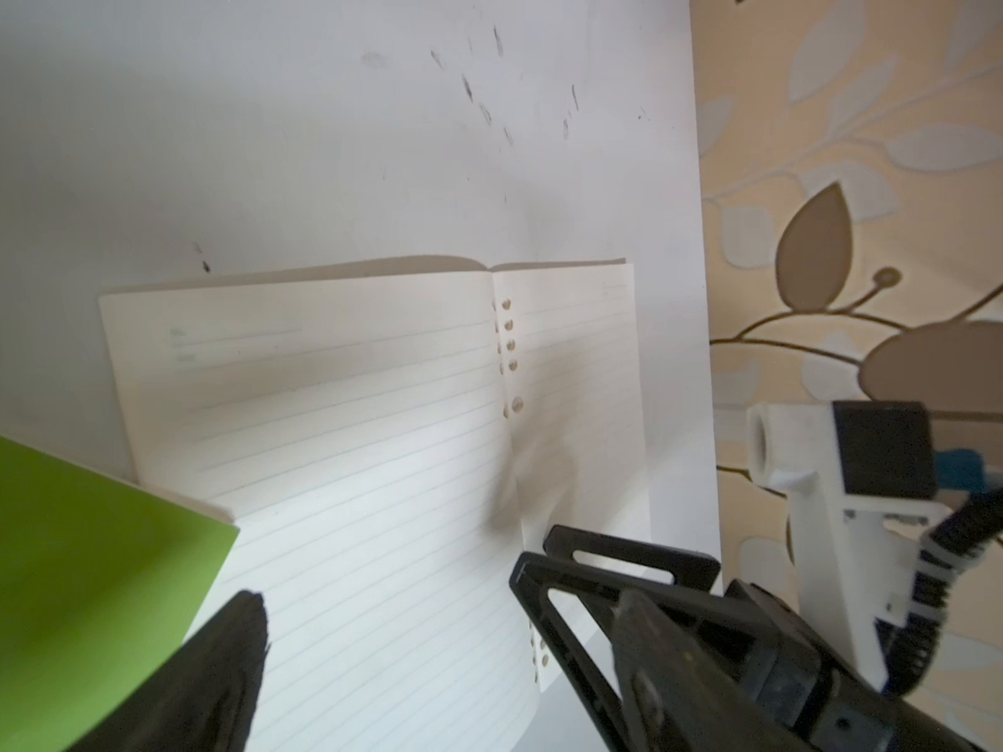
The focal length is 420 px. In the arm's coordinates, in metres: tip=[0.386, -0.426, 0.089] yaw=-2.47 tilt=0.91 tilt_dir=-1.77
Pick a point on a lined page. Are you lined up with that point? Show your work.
Lined page: at (362, 423)
Going straight down, the gripper lands at: (309, 545)
Offset right in the image ≈ 0.019 m
Offset up in the image ≈ 0.037 m
Image right, in the arm's axes = (cos(yaw), sin(yaw)) = (cos(-2.47), sin(-2.47)) = (-0.783, -0.622)
Image up, in the arm's axes = (-sin(yaw), cos(yaw)) = (0.622, -0.783)
Move = offset right × image right + offset up × image up = 0.019 × (-0.783, -0.622) + 0.037 × (0.622, -0.783) = (0.008, -0.041) m
Target = tip + move = (0.386, -0.426) + (0.008, -0.041) = (0.394, -0.467) m
Distance to move = √(0.008² + (-0.041)²) = 0.042 m
Lined up (within 0.02 m)? 0.042 ≥ 0.02, so no
